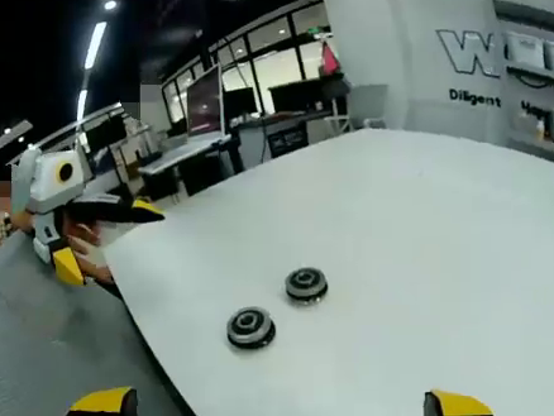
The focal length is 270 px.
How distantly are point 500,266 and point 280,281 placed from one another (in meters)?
0.259

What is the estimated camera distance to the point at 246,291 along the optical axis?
10.51 inches

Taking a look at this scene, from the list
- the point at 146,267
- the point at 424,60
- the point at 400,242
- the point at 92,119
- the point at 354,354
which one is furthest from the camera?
the point at 92,119

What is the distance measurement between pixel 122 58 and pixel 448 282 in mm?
4488

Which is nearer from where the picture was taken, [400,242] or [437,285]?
[437,285]

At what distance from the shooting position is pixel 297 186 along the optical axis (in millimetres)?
485

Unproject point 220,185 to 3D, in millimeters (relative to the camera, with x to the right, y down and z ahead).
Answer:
(-122, -52, 574)

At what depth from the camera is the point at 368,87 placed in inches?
80.45

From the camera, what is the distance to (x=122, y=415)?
57 millimetres

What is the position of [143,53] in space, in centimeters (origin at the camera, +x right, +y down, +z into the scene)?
(-194.5, -243.4, 317.6)

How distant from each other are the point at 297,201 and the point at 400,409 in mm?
337

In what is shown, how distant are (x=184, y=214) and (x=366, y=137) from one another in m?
0.561

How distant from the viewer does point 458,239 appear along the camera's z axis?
27.9cm

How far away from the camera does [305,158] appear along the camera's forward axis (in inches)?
24.77

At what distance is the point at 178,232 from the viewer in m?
0.419

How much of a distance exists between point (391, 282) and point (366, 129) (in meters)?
0.721

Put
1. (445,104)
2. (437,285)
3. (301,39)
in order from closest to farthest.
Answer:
(437,285)
(445,104)
(301,39)

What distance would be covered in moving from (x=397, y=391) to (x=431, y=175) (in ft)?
1.406

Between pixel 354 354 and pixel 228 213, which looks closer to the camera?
pixel 354 354

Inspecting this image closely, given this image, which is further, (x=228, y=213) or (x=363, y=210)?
(x=228, y=213)

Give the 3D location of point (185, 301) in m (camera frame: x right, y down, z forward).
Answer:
(-0.102, 0.099, 0.268)

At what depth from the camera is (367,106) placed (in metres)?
2.123

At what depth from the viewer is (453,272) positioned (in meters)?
0.233
